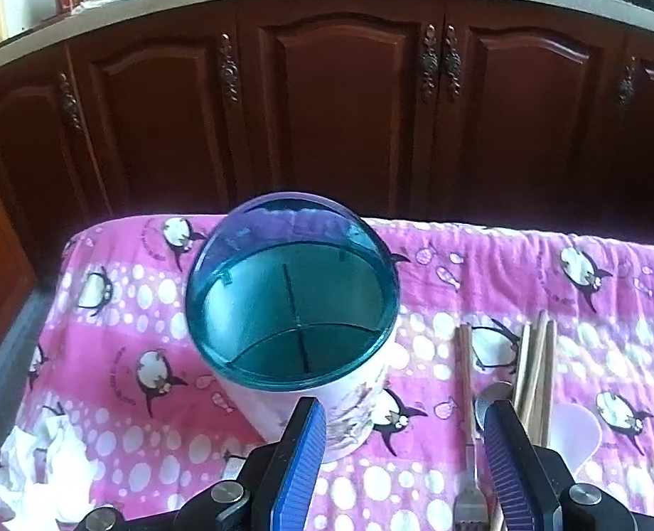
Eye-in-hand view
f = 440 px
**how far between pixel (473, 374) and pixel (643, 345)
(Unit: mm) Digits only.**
171

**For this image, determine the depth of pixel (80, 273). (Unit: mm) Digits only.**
423

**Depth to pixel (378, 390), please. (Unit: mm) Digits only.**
252

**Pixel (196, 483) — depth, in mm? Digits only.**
270

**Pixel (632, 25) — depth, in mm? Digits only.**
654

